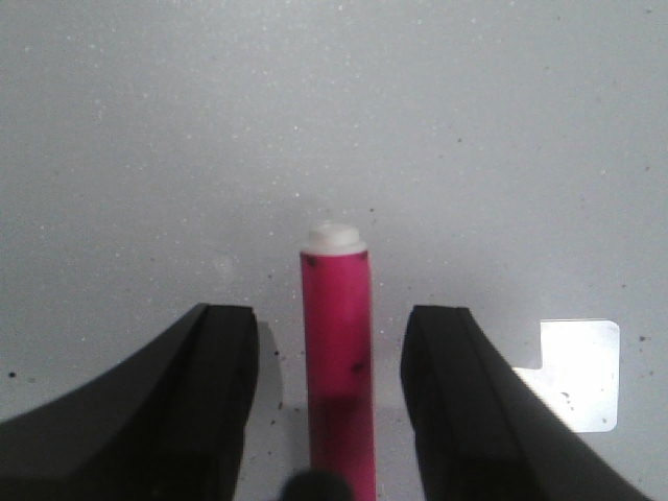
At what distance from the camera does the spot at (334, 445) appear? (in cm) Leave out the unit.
12.0
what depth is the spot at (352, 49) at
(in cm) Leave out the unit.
12.5
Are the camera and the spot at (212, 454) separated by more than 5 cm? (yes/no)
yes
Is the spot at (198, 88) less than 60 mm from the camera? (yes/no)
no
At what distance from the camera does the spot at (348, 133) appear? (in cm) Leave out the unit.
12.7
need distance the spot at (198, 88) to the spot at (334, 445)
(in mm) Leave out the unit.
92
